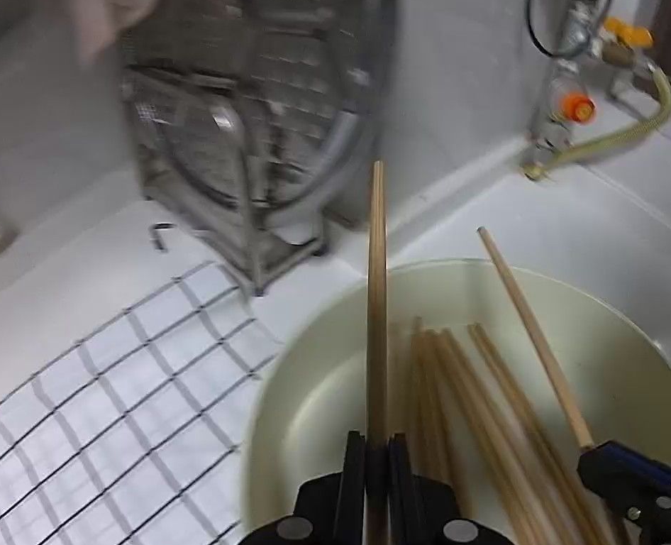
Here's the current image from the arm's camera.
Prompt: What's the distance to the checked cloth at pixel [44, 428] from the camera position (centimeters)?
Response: 25.8 cm

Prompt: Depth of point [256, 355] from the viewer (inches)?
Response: 12.5 in

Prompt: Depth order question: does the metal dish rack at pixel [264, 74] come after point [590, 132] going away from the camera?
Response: No

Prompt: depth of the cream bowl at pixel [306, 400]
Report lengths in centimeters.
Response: 26.5 cm

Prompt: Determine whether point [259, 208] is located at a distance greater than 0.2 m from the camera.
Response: Yes

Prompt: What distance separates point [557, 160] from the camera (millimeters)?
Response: 469 mm

